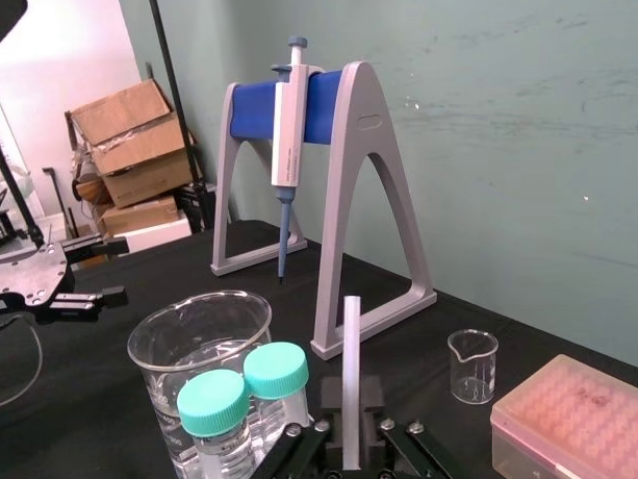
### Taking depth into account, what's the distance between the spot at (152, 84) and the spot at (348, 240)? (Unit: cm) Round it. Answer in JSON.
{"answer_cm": 119}

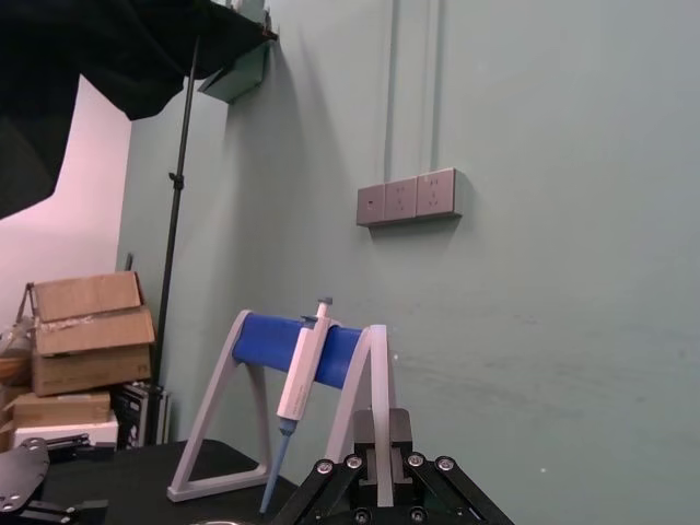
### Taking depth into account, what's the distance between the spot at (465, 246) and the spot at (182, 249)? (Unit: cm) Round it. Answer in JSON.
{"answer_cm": 136}

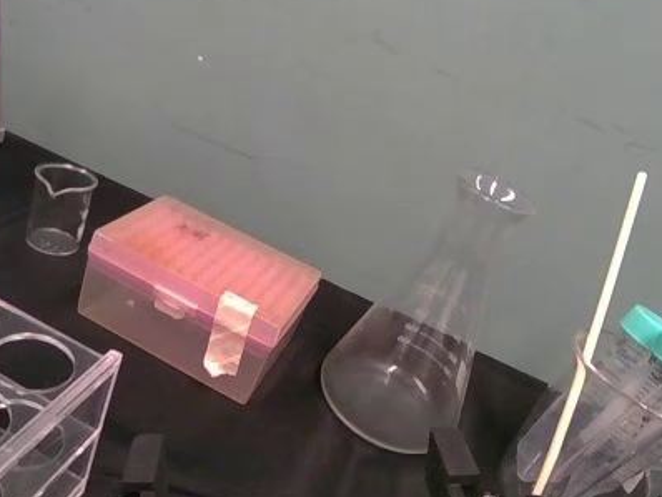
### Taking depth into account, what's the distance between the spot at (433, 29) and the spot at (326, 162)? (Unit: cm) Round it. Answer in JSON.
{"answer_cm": 19}

